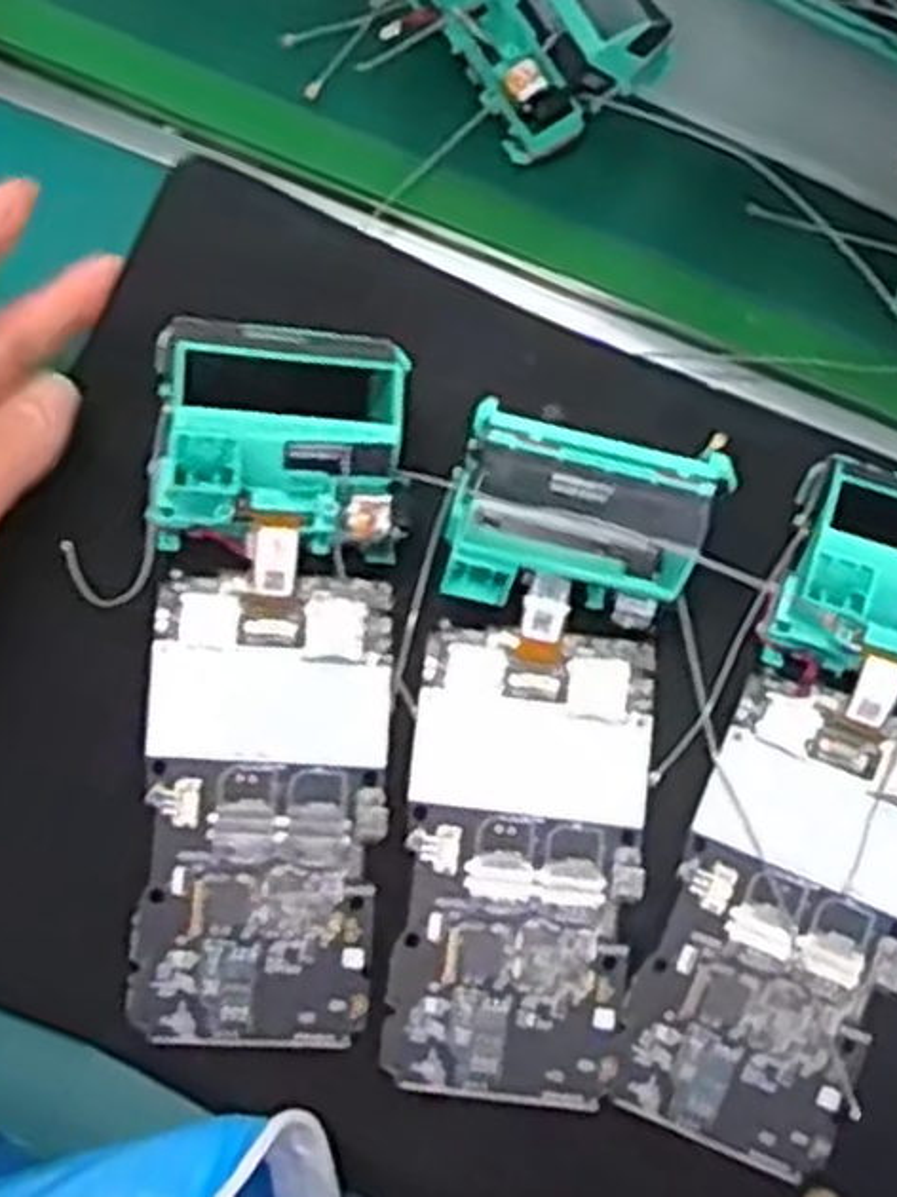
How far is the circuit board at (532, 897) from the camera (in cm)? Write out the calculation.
Opposite edges: (569, 633), (519, 1105)
Actual size ≈ 13.4 cm
Apparent size = √((569 − 519)² + (1105 − 633)²) = 475 px
Focal length ≈ 1380 px
Distance = focal length × actual size ÷ apparent size = 1380 × 13.4 ÷ 475 = 38.9 cm
